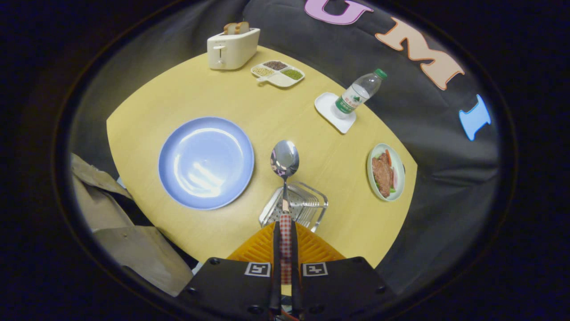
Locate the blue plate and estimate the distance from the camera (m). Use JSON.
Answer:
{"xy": [206, 162], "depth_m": 0.277}

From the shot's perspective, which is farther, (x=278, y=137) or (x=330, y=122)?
(x=330, y=122)

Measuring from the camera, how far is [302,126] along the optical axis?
366mm

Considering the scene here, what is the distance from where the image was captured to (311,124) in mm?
375

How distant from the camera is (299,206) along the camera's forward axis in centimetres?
31.2

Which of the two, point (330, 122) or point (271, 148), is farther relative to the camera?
point (330, 122)

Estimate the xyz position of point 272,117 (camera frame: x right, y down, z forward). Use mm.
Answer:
(-39, -143, 353)

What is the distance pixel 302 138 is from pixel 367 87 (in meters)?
0.233

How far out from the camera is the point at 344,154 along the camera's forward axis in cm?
37.6

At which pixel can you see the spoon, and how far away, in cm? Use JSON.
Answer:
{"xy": [285, 159], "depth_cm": 19.0}

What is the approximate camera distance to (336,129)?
0.391m

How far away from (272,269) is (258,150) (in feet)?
0.945

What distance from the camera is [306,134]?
0.363 m

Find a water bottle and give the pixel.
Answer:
(360,93)

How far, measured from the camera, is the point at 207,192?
10.25 inches

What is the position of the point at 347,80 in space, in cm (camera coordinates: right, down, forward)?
(25.5, -42.5, 48.1)

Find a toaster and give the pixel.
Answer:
[232, 48]

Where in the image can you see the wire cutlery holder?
(297, 206)

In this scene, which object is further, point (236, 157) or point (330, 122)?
point (330, 122)

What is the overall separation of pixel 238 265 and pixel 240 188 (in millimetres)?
212

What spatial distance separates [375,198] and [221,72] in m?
0.678

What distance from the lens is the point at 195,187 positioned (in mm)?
256
